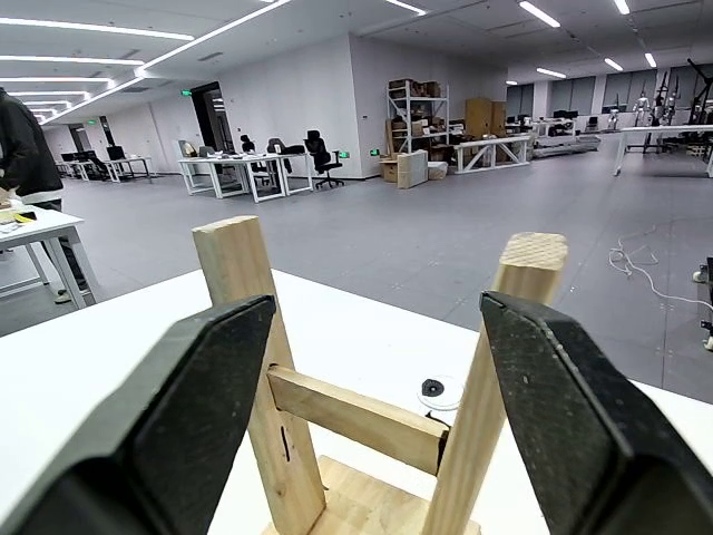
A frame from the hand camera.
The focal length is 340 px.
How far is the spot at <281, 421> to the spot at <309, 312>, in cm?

38.1 centimetres.

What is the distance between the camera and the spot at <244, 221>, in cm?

14.6 centimetres.

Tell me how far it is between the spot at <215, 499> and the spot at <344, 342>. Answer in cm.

41.5 centimetres.

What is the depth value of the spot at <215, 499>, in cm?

6.9 centimetres.

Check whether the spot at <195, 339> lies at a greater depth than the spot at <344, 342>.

No.

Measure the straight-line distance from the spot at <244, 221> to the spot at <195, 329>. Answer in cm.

8.6 centimetres.

